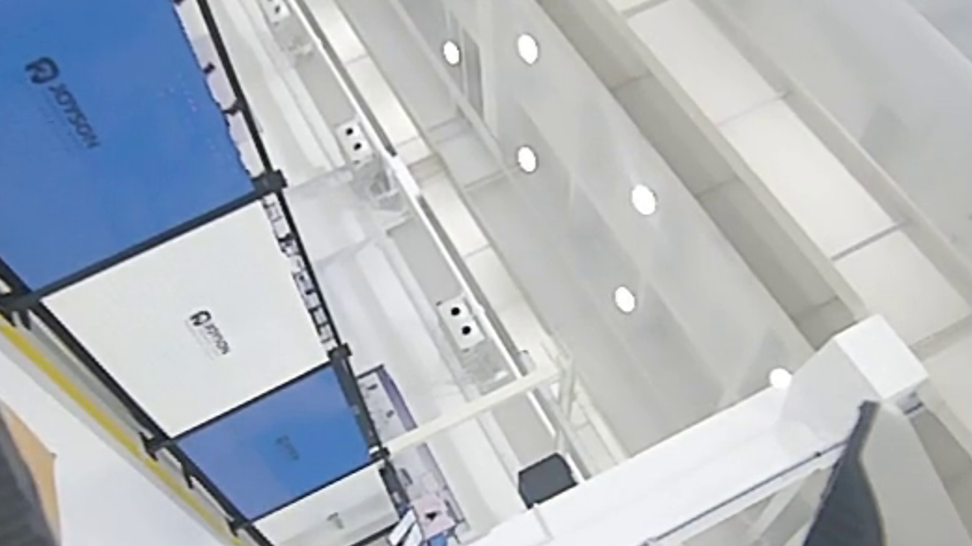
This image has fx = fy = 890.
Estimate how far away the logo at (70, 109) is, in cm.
284.0
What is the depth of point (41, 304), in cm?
347.5
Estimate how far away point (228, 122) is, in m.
3.167
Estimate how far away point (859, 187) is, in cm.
784.5
